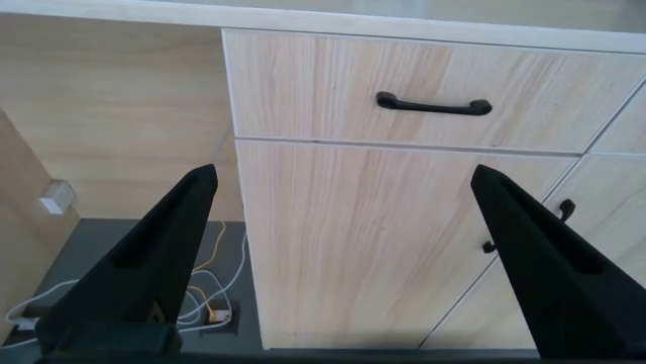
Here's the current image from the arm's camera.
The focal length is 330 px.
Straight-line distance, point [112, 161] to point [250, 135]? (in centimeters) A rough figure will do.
about 88 cm

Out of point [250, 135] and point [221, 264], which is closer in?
point [250, 135]

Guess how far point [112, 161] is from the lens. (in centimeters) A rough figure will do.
about 107 cm

